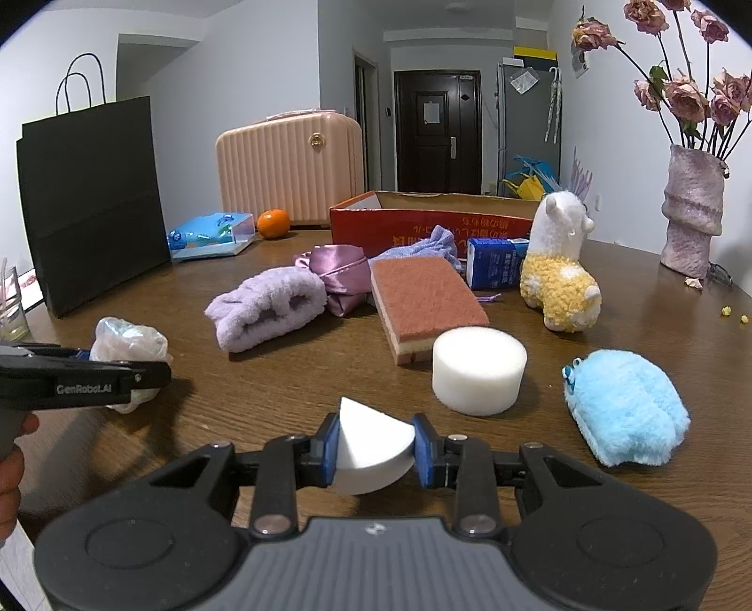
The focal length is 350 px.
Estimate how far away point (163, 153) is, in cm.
293.5
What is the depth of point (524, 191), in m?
2.373
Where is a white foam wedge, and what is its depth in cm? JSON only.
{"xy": [372, 447], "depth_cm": 12.4}
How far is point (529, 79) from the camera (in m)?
2.132
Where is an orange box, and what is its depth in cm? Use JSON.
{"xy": [423, 221], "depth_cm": 42.6}
